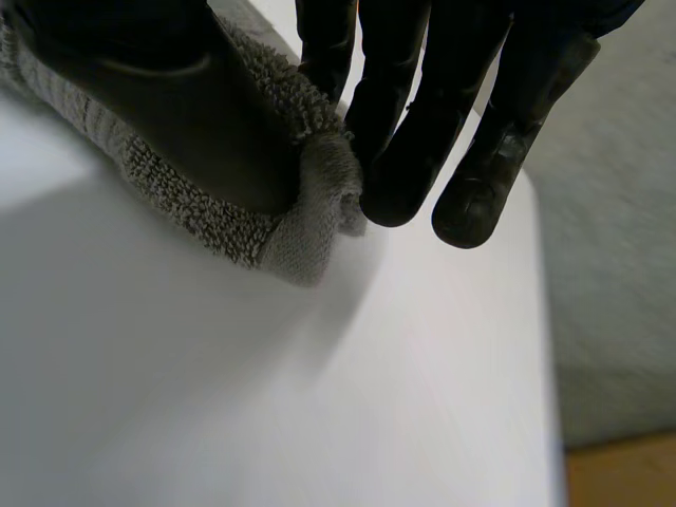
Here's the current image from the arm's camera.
Need to know how much deeper the spot at (x=625, y=389) is than the spot at (x=551, y=173). (Unit: cm) A rough figure will do. Leave out the unit. -> 11
So how far away from us is the spot at (x=641, y=230) in this picture (cm)? A rough figure will do. Leave out the unit. -> 58
Give the depth of the spot at (x=626, y=230) relative to the camera. (Unit: cm) A rough figure will do. Leave out the unit. -> 59
How far does the spot at (x=620, y=395) lie from the point of view of this shot (cm)? A rough figure will do. Leave out the unit. -> 71
Depth to the spot at (x=567, y=195), please. (Unit: cm) A rough figure will do. Leave out the unit. -> 60
